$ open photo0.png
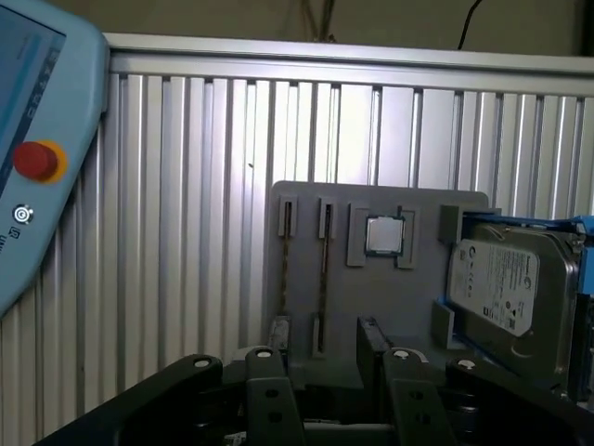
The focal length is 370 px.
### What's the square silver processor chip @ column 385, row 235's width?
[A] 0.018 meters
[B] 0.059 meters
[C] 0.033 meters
C

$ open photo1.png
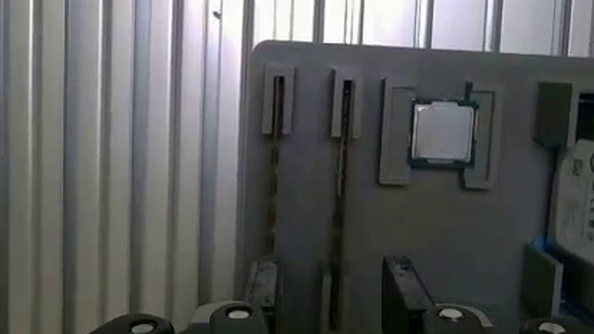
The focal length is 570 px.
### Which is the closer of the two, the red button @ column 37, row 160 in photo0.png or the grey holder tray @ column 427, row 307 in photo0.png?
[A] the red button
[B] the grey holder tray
A

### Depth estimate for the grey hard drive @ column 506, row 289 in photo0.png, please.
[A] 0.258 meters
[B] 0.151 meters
A

